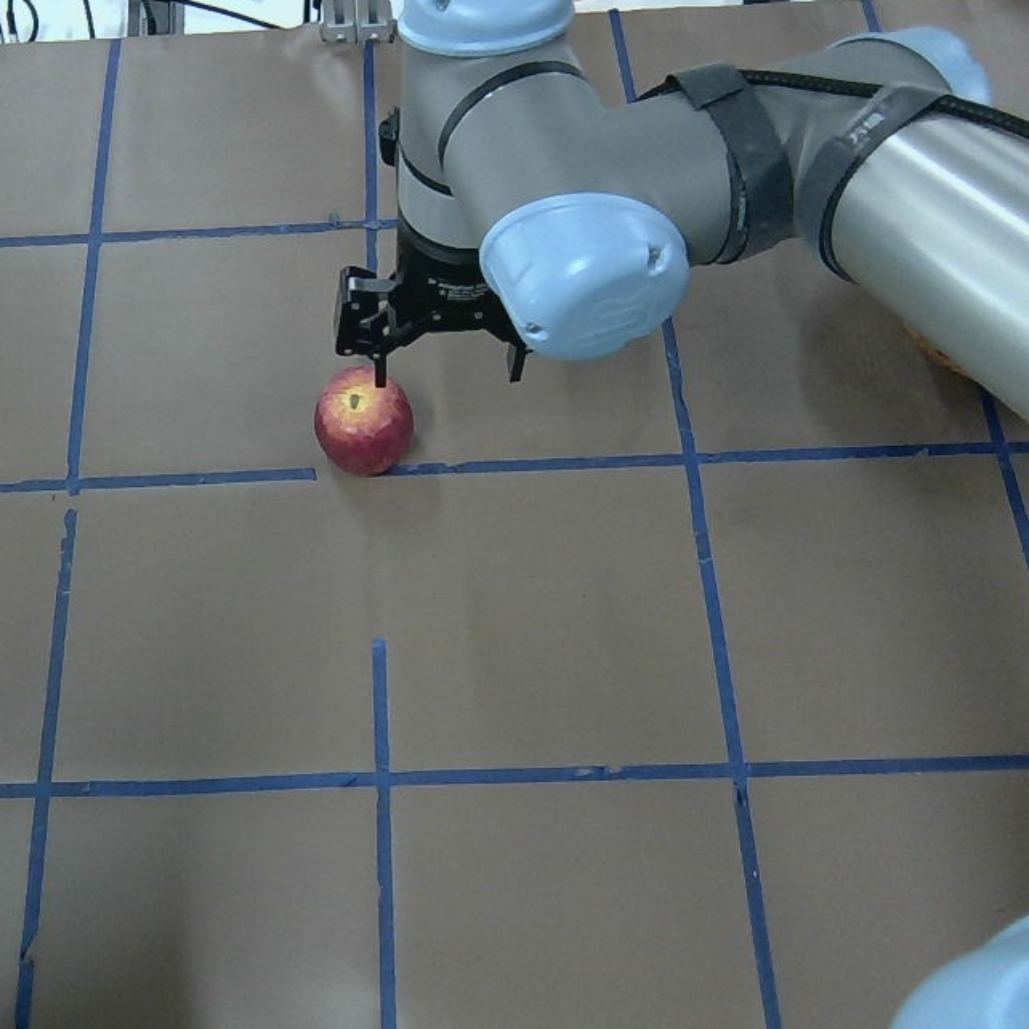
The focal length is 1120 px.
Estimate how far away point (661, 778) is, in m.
0.774
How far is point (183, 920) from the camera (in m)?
0.753
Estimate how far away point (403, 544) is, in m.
0.861
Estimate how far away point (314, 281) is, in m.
0.961
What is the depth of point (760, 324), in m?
0.919
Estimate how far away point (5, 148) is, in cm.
104.2
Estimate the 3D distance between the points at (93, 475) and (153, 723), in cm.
21.2
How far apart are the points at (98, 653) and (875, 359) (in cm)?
65.4
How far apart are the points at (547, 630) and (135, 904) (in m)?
0.348
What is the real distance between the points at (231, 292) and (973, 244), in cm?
66.2
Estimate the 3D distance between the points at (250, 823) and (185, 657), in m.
0.131
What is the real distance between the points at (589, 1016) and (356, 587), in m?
0.328
